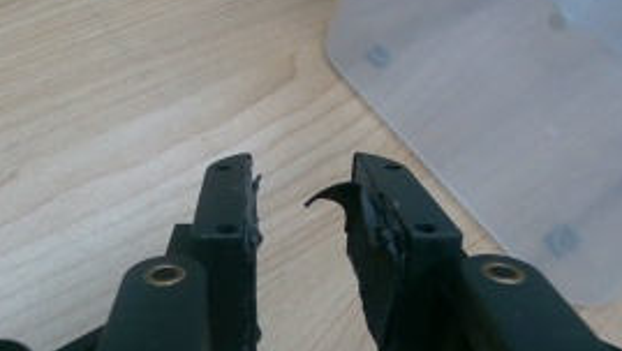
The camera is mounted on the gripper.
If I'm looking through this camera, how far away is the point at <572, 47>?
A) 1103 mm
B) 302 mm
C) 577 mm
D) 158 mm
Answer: D
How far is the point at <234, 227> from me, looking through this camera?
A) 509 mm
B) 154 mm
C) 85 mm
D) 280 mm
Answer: C
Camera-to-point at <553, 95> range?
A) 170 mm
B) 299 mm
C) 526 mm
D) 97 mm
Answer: A
